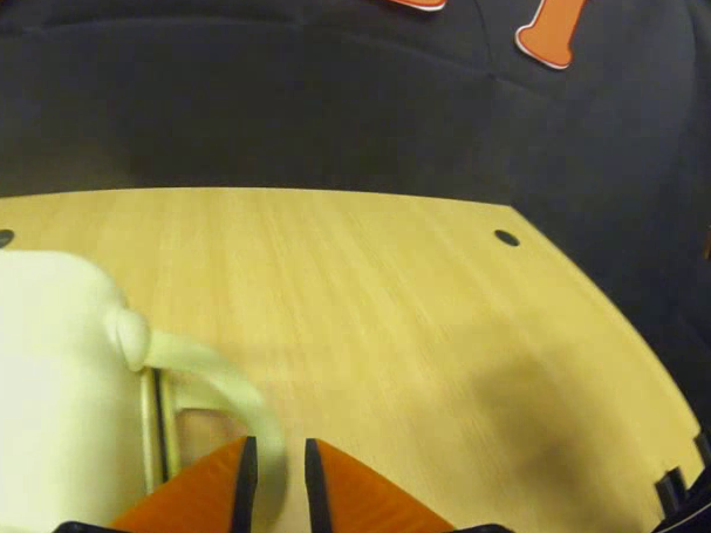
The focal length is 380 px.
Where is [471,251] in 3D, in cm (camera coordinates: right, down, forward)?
(19.3, -3.0, 60.1)

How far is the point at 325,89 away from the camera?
0.51 meters

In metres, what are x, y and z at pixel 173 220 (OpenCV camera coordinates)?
(-0.252, -0.077, 0.480)

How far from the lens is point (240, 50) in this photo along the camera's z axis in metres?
0.42

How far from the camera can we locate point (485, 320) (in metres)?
0.47

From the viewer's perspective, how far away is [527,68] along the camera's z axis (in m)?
0.50

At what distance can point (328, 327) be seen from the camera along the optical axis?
39.3 cm

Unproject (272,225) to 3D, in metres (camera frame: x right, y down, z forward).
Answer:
(-0.118, -0.068, 0.525)

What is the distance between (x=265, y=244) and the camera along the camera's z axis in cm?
48.7

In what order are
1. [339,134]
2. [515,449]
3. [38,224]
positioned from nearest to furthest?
1. [515,449]
2. [38,224]
3. [339,134]

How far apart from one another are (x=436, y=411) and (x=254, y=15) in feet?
1.88

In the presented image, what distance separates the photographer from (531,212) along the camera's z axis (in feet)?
2.41

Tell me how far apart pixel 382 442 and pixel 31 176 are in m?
0.64

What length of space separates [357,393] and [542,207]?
61.7 centimetres

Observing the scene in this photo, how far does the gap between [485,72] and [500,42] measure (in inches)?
2.72

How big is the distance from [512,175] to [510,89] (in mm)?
203

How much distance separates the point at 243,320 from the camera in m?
0.37

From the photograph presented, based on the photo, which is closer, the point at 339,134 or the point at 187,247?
the point at 187,247

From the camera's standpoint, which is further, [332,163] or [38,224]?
[332,163]

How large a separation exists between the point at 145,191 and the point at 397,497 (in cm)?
59.0

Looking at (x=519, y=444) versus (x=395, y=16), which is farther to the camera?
(x=395, y=16)

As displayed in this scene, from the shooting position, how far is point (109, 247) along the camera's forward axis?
0.41 m

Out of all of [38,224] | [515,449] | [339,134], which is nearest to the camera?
[515,449]
